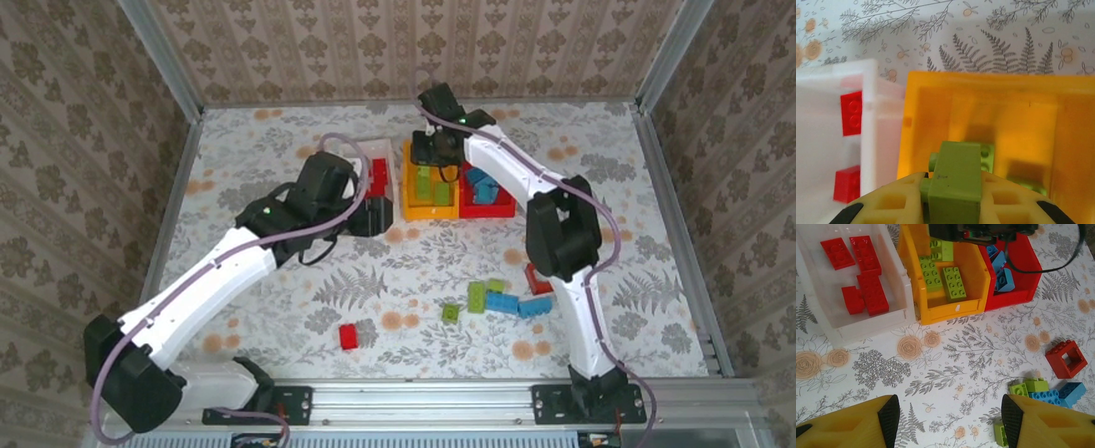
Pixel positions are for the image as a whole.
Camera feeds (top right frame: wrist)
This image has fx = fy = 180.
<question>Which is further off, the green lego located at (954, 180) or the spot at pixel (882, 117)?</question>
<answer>spot at pixel (882, 117)</answer>
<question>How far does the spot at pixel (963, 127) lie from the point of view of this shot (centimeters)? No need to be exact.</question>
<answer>19</answer>
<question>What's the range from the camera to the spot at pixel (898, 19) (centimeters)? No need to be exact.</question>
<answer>22</answer>
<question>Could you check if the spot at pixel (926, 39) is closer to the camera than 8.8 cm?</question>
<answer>Nope</answer>
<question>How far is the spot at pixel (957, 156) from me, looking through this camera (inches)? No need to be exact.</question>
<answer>3</answer>
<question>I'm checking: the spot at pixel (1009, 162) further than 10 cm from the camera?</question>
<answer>Yep</answer>
